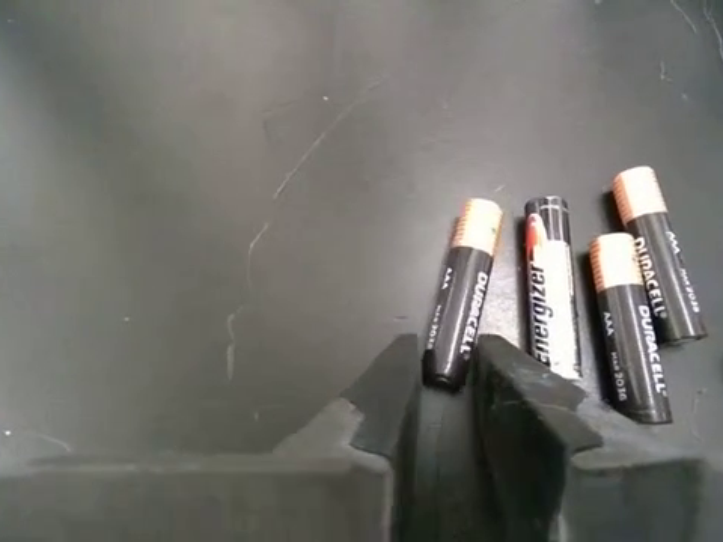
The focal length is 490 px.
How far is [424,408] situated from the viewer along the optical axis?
101 mm

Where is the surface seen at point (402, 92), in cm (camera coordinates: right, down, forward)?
(1.1, -4.7, 12.8)

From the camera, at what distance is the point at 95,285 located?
116mm

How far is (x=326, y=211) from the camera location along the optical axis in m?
0.12

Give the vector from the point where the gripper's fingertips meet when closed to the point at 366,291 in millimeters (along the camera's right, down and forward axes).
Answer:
(-18, -14, 4)

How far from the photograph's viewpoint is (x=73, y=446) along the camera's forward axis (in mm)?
105

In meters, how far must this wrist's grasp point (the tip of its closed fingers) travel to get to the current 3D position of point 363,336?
0.02

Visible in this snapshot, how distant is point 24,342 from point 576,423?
11.4 centimetres

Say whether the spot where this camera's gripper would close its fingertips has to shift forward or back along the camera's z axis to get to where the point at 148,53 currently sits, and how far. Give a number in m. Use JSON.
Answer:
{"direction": "forward", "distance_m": 0.028}

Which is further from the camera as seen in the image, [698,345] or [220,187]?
[220,187]

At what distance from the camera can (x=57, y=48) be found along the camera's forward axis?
0.14 metres

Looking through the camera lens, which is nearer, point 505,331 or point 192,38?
point 505,331

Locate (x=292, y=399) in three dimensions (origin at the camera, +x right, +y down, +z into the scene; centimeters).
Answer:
(-1.4, 2.7, 10.5)

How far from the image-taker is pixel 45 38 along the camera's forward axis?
0.456 ft

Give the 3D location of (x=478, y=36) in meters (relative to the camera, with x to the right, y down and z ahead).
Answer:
(0.032, -0.065, 0.133)

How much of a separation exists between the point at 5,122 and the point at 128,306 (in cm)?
6.2

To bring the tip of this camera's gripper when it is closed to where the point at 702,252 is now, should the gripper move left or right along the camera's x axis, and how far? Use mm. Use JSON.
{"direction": "right", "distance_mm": 61}

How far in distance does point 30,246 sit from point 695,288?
0.15 m

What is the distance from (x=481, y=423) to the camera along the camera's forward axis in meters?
0.10

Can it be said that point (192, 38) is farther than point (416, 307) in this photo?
Yes

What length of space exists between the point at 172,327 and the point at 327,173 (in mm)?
51

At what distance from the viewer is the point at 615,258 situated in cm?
10.4

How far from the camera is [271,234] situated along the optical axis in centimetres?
11.7

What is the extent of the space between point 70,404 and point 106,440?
12 millimetres
